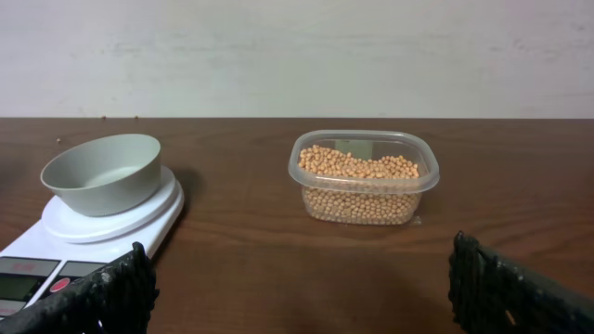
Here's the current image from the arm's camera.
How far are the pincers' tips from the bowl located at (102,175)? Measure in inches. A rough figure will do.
About 15 in straight-line.

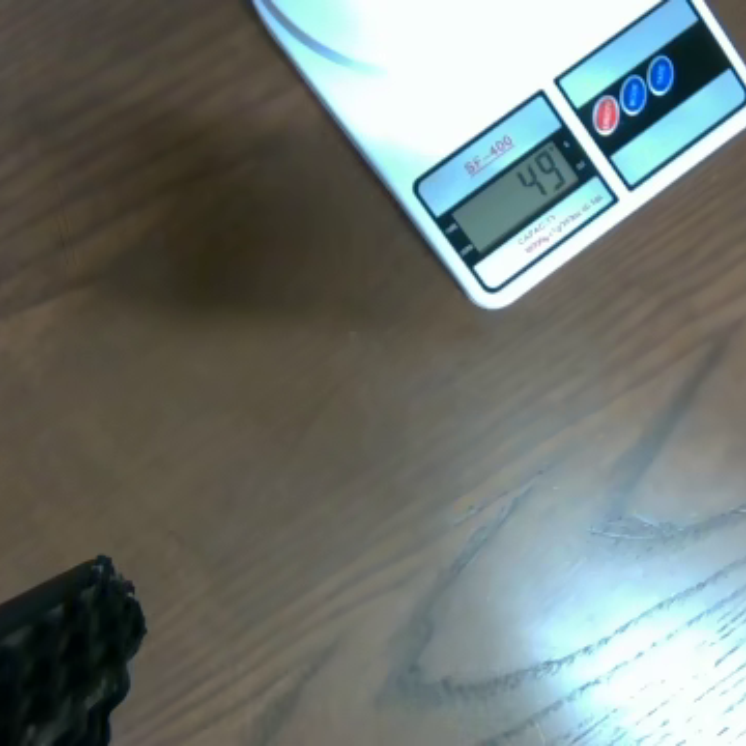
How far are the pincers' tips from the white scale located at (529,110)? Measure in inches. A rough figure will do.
About 9 in straight-line.

